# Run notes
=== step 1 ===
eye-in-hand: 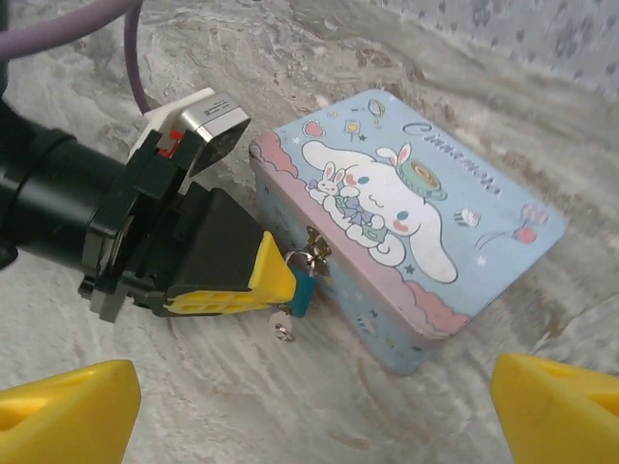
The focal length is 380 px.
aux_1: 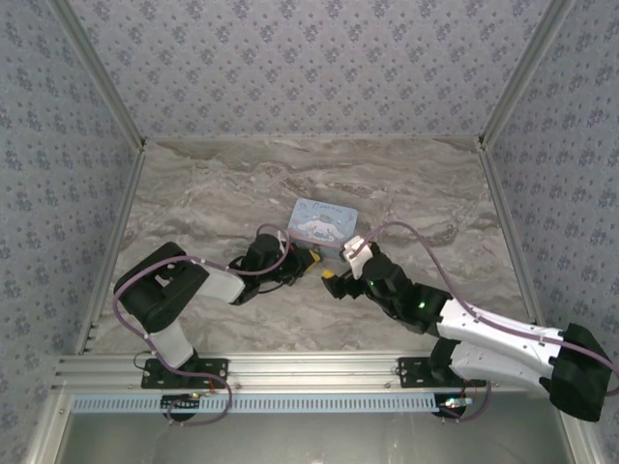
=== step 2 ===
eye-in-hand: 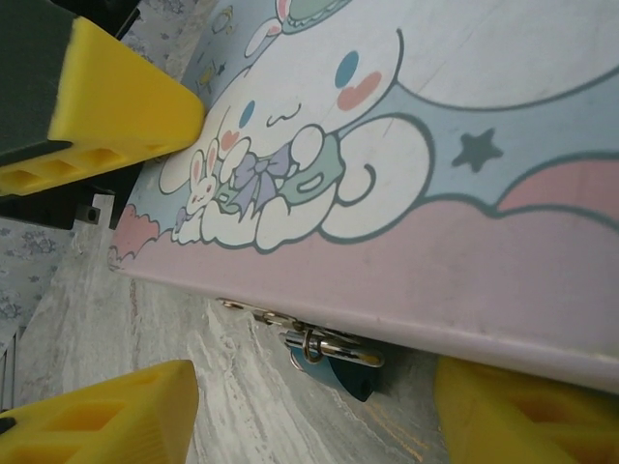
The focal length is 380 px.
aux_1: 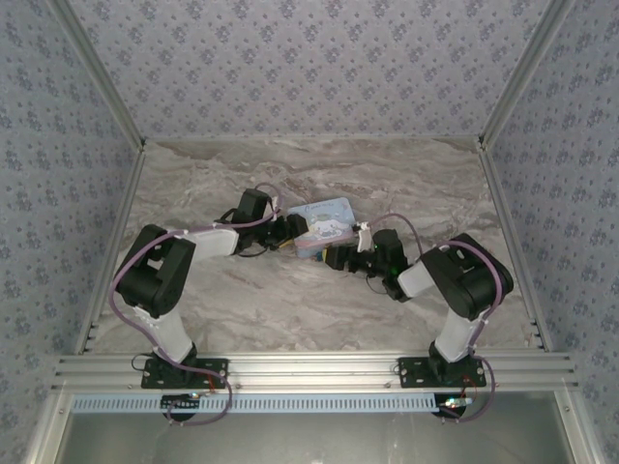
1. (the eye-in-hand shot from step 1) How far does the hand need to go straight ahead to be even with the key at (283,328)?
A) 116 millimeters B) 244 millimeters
A
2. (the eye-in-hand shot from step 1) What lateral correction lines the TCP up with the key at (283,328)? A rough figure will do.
18 millimeters to the left
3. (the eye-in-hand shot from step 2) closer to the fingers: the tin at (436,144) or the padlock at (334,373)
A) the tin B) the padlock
B
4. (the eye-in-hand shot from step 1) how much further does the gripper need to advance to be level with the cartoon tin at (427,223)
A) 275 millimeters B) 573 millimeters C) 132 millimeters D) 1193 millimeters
C
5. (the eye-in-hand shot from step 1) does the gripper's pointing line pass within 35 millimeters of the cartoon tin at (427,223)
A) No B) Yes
A
